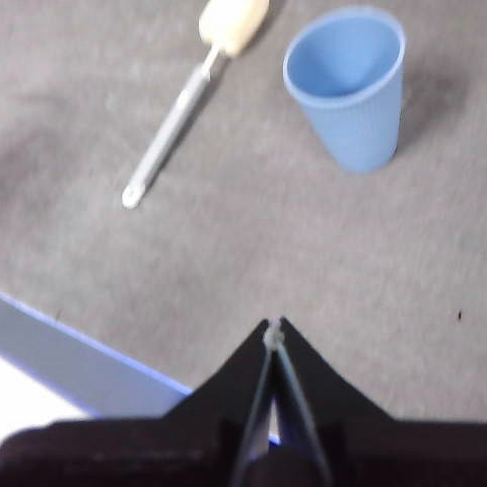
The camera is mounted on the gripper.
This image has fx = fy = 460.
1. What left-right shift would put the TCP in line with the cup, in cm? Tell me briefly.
5.2 centimeters to the right.
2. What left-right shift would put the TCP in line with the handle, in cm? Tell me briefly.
12.1 centimeters to the left.
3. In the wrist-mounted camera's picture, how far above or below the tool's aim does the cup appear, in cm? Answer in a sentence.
Offset is 7.1 centimeters up.
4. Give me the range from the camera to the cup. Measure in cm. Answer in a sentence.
It's roughly 35.1 centimeters from the lens.
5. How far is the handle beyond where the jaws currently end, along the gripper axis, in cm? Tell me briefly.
34.0 centimeters more.
